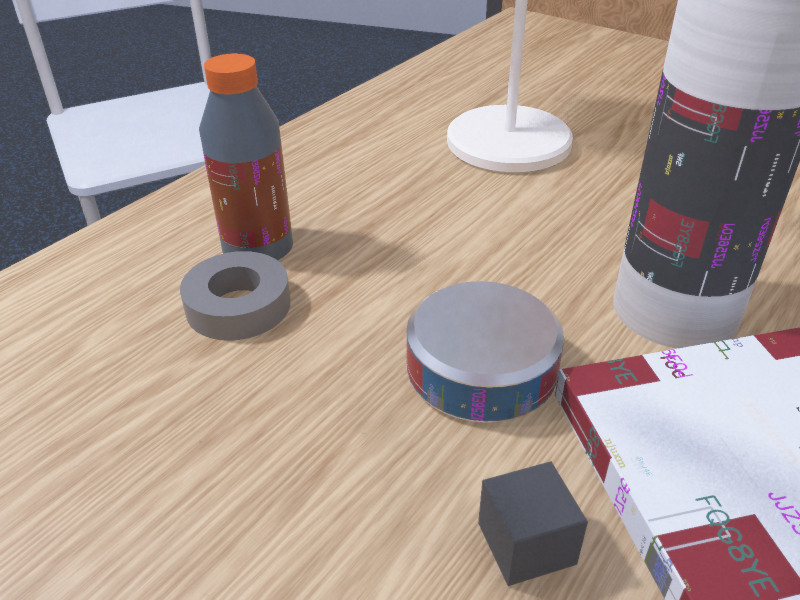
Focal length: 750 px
camera to the cube at (531, 522) distance pls
Give it in inches. Answer in JSON.
Answer: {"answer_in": 12}
the depth at the bottle at (244, 160), in inches? Answer in JSON.
Answer: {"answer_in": 18}
Please determine how far apart the point at (403, 25) and the bottle at (244, 160) are. Give it in inches. Answer in JSON.
Answer: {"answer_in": 132}
The point at (703, 306) vs the point at (519, 272): is the first one nearer the camera? Answer in JSON.
Answer: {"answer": true}
If you measured straight from the can at (484, 351) to the cube at (531, 522) with a ruler, what would you get, in inches? Answer in JSON.
Answer: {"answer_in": 4}
the depth at the can at (484, 351), in inches? Answer in JSON.
Answer: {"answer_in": 15}
Along the viewing direction, how far away is the point at (403, 25), in inches? Answer in JSON.
Answer: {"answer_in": 141}
What distance is the point at (316, 575) from the camera at, in inches? Answer in JSON.
Answer: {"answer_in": 13}
